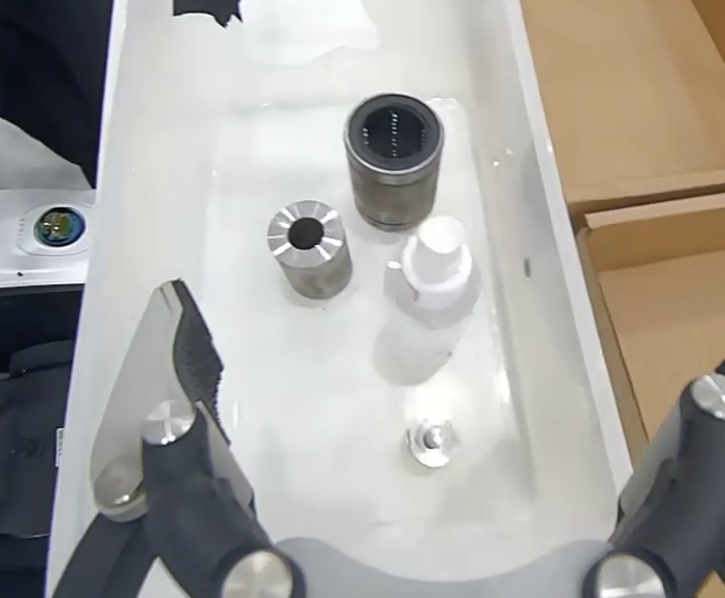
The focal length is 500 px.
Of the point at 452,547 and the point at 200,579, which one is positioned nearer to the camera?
the point at 200,579

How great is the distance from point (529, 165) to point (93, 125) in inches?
21.64

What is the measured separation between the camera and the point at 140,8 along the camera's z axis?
261 millimetres

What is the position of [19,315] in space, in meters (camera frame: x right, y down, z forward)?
(-0.358, 0.014, 0.599)

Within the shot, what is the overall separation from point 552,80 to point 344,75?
0.489 ft

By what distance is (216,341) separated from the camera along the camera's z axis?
0.985 ft

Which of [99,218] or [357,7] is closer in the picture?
[99,218]

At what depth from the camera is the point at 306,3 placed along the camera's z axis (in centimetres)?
26.6

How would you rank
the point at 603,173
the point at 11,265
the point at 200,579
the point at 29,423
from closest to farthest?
the point at 200,579
the point at 603,173
the point at 11,265
the point at 29,423

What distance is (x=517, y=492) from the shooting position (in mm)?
264

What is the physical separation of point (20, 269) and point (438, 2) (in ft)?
1.654

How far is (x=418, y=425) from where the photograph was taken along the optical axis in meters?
0.278

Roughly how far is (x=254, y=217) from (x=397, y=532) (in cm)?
19.5

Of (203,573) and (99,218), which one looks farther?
(99,218)

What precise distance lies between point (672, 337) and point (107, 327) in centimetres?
28.8

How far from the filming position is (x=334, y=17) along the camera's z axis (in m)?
0.275

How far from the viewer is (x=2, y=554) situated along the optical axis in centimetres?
58.6

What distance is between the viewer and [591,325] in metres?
0.188

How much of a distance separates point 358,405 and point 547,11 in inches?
12.70

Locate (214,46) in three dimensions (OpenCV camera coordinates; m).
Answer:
(-0.086, -0.146, 0.295)

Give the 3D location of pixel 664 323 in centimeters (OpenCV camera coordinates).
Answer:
(17.9, 1.6, 27.5)

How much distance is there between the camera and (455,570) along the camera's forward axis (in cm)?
25.6

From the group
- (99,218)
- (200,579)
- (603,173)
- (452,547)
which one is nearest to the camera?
(200,579)
